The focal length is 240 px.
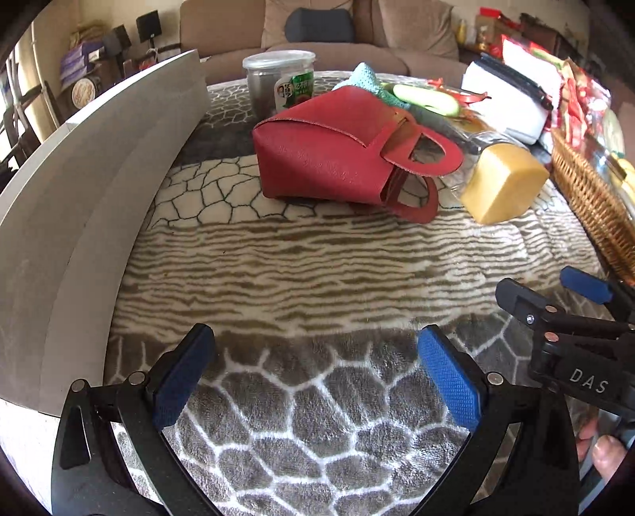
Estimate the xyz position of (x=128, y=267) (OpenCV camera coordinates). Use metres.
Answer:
(-0.142, 0.009, 0.146)

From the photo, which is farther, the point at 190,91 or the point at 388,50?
the point at 388,50

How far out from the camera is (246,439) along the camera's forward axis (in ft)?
0.293

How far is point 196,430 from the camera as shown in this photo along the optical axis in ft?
0.293

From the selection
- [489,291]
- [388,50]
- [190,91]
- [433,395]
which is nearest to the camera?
[433,395]

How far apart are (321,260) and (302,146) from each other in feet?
0.228

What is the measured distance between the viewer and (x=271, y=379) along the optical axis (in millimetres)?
108

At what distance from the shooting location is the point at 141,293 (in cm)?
13.5

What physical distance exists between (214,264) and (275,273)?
4.2 centimetres

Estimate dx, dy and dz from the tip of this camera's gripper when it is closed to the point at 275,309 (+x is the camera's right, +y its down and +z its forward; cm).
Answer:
(-2.2, -0.6, 0.0)

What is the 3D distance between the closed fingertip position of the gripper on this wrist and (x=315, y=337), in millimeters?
11

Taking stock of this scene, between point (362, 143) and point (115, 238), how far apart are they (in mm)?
173

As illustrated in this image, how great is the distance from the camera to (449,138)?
15.8 centimetres

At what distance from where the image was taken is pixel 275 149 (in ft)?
0.445

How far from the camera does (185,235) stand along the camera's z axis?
16.4 centimetres

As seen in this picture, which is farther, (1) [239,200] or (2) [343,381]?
(1) [239,200]

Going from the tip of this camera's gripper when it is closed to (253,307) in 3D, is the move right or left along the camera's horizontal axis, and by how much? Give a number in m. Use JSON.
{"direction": "left", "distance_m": 0.035}

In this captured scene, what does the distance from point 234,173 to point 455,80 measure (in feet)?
4.006

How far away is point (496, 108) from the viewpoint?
0.282m

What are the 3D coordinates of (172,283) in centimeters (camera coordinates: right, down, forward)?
(-9.3, 1.8, 14.0)

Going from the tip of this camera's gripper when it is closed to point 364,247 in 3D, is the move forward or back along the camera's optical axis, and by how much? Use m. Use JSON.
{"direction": "forward", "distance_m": 0.024}

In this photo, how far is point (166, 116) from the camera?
0.180 metres

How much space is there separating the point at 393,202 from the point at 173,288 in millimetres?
156

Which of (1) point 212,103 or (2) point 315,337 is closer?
(2) point 315,337

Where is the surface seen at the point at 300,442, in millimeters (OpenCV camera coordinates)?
(-7, 87, 89)

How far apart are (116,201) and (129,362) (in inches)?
4.23

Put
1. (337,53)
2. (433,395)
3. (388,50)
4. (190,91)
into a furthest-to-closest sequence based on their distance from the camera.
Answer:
(388,50) → (337,53) → (190,91) → (433,395)
